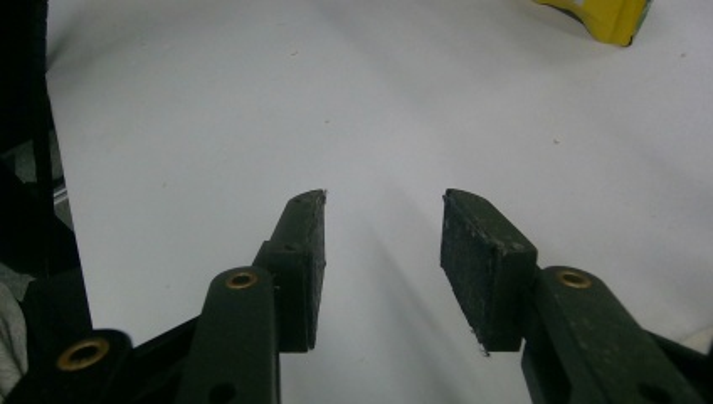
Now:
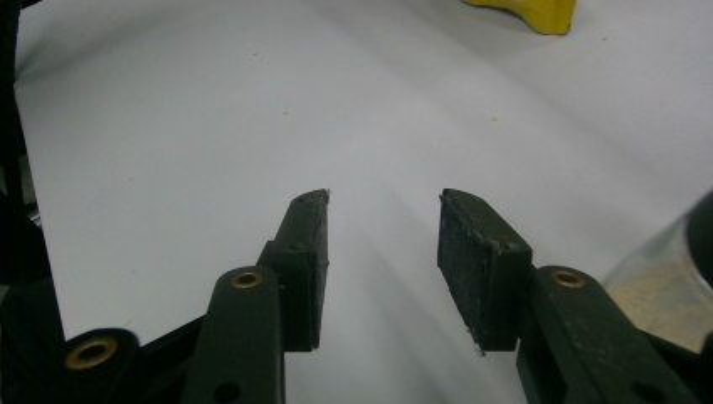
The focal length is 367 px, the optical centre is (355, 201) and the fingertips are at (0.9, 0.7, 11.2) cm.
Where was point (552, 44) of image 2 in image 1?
[610, 56]
